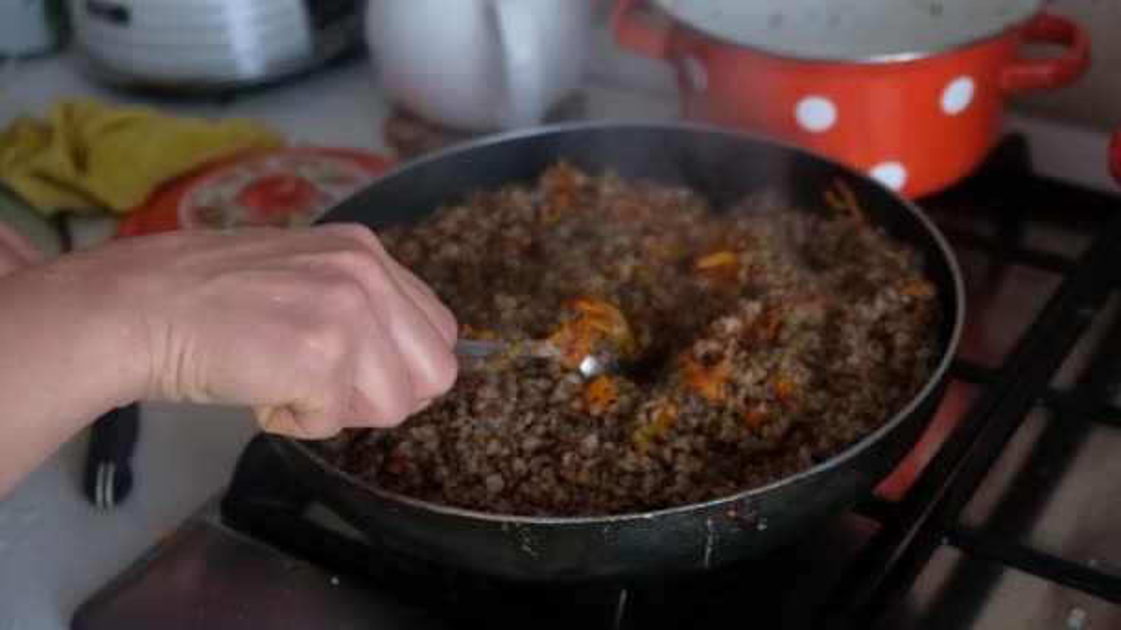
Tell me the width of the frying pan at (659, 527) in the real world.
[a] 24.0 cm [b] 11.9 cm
a
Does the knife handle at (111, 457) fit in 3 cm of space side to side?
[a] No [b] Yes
b
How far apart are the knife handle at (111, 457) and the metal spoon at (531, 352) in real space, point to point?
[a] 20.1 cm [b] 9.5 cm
a
